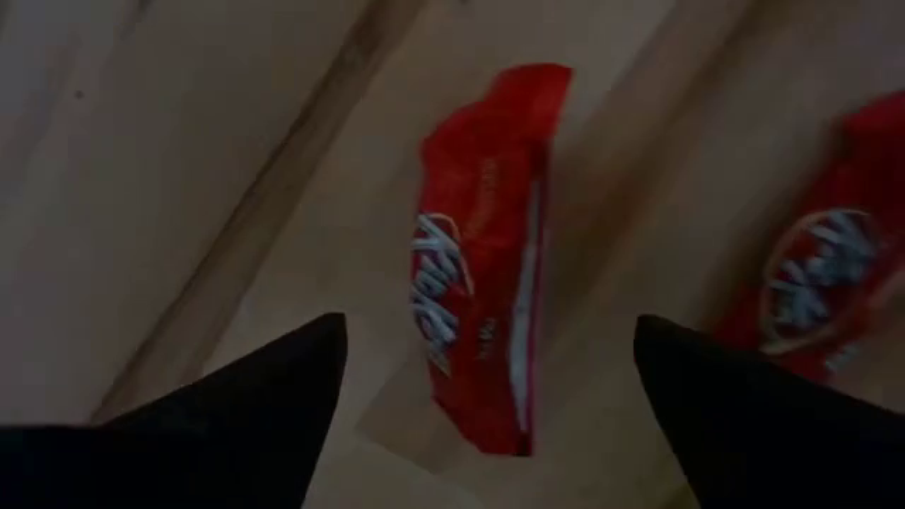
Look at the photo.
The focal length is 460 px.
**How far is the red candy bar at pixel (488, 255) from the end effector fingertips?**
I estimate 28 millimeters.

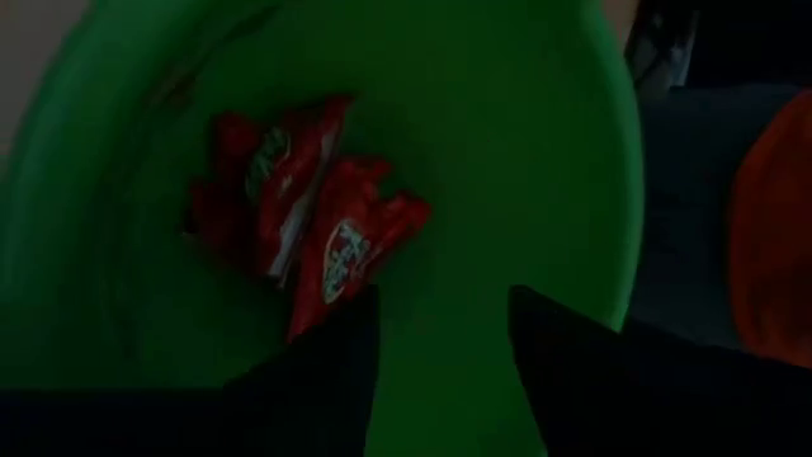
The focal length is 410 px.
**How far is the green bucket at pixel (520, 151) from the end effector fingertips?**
I estimate 79 millimeters.

